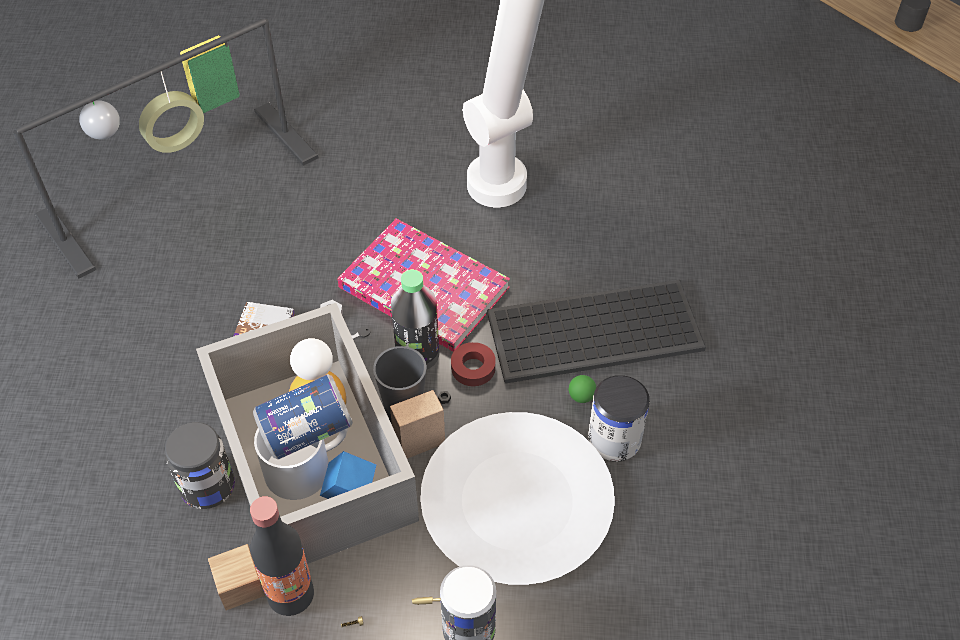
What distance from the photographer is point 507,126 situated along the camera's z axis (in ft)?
5.79

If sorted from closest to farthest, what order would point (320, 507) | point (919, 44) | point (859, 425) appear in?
point (320, 507) < point (859, 425) < point (919, 44)

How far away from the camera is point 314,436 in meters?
1.48

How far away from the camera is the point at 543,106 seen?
6.677ft

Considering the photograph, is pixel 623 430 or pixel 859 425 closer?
pixel 623 430

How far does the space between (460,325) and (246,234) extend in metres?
0.40

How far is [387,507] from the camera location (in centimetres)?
148.9

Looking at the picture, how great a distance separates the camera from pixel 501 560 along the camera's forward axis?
1.51 meters

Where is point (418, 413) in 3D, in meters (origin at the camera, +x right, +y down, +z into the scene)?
(-0.082, 0.124, 1.551)

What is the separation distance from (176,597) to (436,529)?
0.34 m

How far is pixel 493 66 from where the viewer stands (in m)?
1.66

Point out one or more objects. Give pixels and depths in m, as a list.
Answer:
- keyboard [594,331]: 1.721 m

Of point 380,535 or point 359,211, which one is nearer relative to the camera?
point 380,535

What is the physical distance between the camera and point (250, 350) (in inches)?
63.19

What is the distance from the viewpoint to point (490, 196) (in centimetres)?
186.8

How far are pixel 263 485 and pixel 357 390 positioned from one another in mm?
180

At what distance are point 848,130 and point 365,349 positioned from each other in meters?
0.92

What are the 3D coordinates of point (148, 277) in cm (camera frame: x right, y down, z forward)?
(-51.3, -6.6, 180.6)
